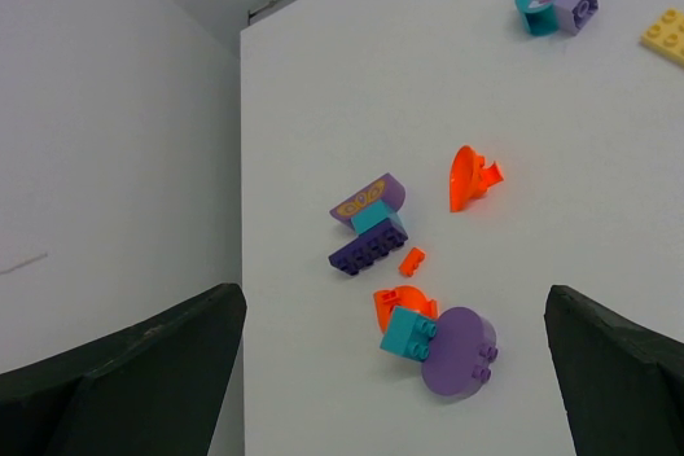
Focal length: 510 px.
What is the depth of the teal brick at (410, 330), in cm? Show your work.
Actual size ≈ 2.9 cm
Edge pixels: (402, 355), (417, 314)
Size in the image = √((417 - 402)² + (355 - 314)²) = 44 px
Depth = focal length · actual size / size in the image = 510 · 2.9 / 44 = 33.6 cm
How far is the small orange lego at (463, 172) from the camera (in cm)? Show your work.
Actual size ≈ 3.9 cm
Edge pixels: (454, 159), (480, 195)
Size in the image = √((480 - 454)² + (195 - 159)²) = 44 px
Depth = focal length · actual size / size in the image = 510 · 3.9 / 44 = 45.2 cm
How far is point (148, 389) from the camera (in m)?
0.098
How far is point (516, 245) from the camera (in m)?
0.398
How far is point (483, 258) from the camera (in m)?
0.407
